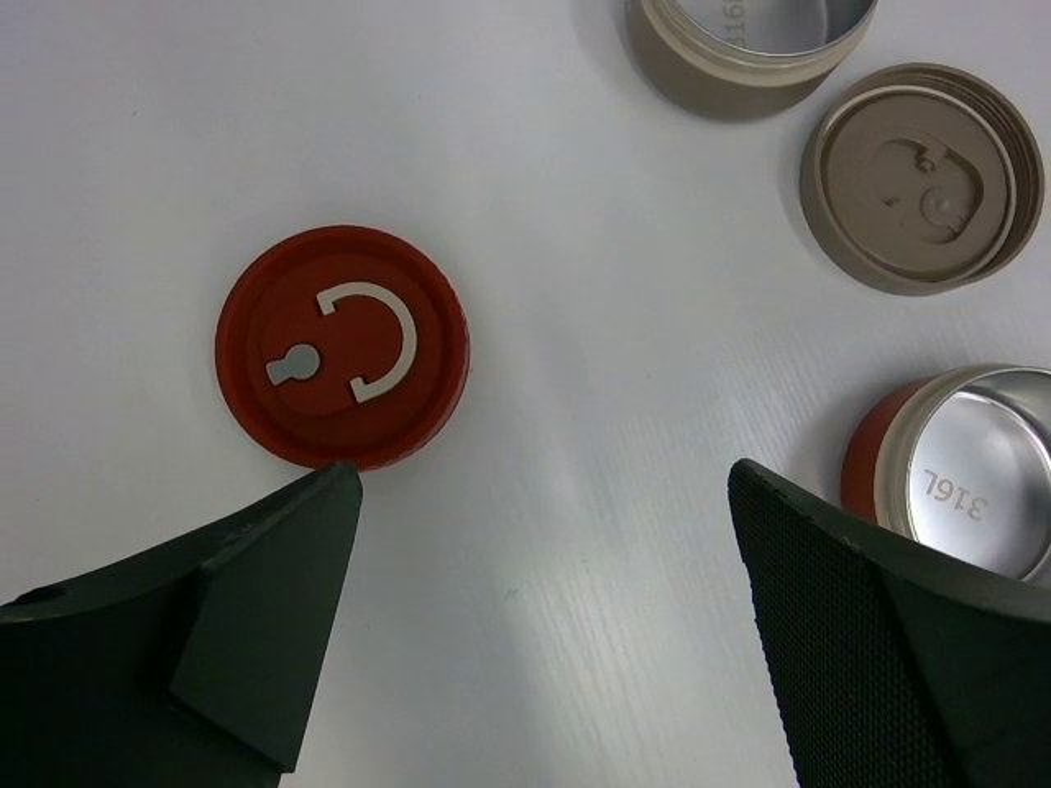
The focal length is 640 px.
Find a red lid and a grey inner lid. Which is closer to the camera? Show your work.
Red lid: at (334, 376), depth: about 29.0 cm
Grey inner lid: at (922, 192), depth: about 32.5 cm
Compare the depths: 29.0 < 32.5
Closer: red lid
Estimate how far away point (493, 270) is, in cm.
31.5
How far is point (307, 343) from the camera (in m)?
0.293
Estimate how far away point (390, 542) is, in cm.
29.8
